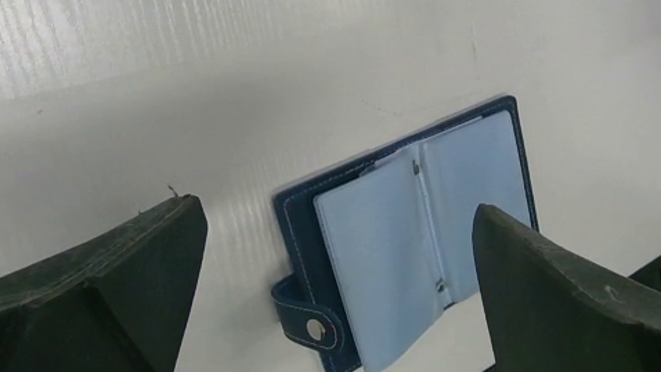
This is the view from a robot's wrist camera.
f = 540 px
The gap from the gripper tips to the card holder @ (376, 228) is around 11.5 cm.
